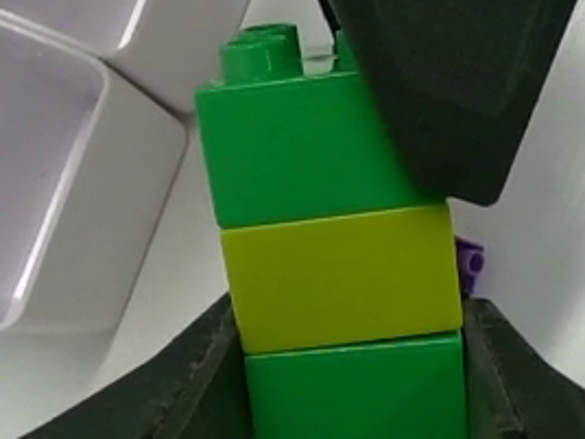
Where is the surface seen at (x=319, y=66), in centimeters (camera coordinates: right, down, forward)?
(0.4, -2.1, 11.8)

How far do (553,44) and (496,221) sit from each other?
0.220 metres

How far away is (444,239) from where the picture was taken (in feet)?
0.384

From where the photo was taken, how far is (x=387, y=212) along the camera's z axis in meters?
0.117

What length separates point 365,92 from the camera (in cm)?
11.2

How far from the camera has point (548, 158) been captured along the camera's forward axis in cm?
31.3

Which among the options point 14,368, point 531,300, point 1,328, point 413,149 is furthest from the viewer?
point 14,368

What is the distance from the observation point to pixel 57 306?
0.304 meters

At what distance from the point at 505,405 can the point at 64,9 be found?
0.280 meters

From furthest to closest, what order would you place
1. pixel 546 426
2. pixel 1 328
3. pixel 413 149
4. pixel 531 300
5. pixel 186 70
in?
1. pixel 186 70
2. pixel 531 300
3. pixel 1 328
4. pixel 413 149
5. pixel 546 426

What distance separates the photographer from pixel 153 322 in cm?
34.5

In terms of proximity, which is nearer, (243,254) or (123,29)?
(243,254)

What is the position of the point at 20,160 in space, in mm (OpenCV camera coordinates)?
(-102, -23, 340)

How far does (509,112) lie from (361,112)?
2.1 cm

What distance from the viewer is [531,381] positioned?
99mm

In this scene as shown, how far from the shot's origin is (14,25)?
284 millimetres

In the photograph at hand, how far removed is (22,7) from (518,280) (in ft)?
0.656

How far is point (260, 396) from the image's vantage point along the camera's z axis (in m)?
0.128

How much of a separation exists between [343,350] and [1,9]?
0.677 ft

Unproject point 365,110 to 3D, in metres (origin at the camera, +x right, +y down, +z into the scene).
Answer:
(0.010, -0.014, 0.113)

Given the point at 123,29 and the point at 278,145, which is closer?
the point at 278,145

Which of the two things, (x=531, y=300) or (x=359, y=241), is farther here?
(x=531, y=300)

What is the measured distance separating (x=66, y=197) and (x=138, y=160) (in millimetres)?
41
